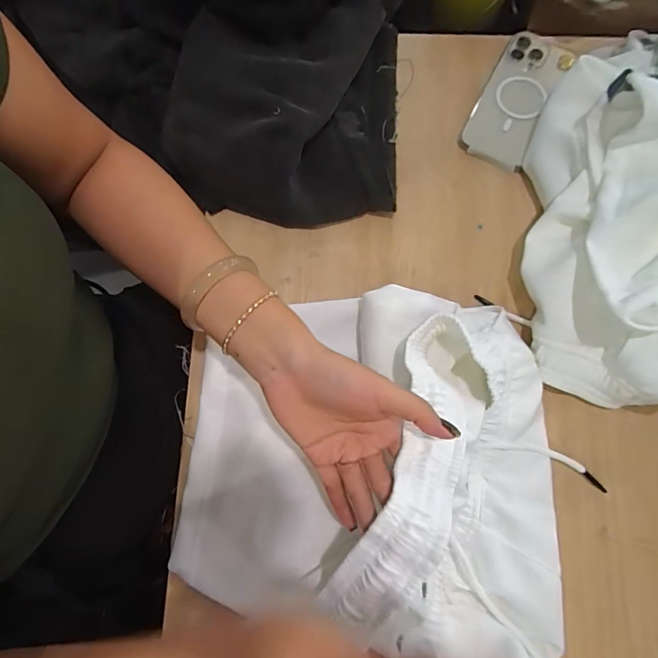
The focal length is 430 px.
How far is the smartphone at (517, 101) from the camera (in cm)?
46.5
